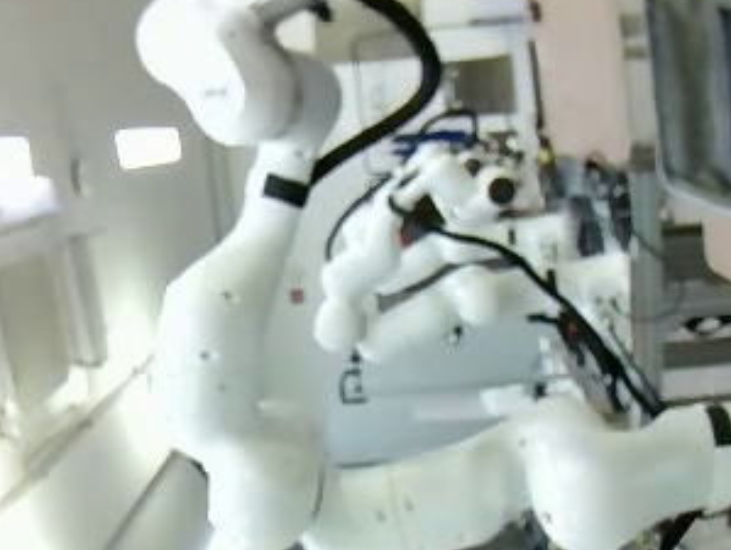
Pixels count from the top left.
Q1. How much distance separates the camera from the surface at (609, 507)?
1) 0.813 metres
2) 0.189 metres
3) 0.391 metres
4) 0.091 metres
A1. 1

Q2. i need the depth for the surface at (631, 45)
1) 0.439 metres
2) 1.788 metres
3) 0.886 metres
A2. 2

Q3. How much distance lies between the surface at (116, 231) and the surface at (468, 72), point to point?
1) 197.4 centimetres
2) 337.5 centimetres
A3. 2

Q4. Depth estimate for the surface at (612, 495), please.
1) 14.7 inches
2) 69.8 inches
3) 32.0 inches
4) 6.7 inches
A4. 3

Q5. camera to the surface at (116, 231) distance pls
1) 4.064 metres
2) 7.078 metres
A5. 1

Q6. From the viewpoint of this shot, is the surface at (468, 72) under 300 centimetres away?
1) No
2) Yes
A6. 1

